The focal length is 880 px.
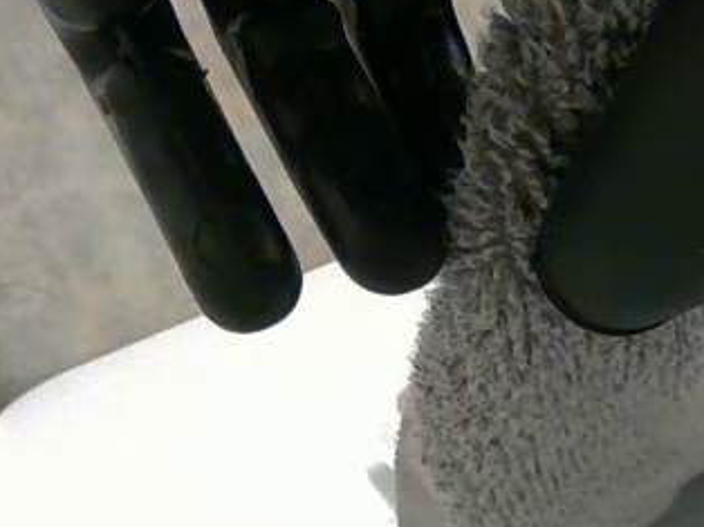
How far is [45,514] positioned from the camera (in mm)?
534

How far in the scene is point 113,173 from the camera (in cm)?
69.8

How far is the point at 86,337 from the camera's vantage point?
73.0 cm

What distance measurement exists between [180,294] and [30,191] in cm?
13.1

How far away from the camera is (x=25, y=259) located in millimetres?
708

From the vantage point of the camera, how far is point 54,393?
0.696 meters

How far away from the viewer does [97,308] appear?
725mm

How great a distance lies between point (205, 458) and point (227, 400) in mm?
64

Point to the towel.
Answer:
[673, 386]

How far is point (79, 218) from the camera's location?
0.704m

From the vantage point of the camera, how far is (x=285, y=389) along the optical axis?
56.4 centimetres

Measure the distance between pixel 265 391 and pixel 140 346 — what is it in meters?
0.183

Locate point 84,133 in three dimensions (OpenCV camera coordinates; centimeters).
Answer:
(-19.2, -9.4, 68.7)

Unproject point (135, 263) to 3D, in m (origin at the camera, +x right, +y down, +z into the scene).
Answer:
(-0.165, 0.001, 0.719)
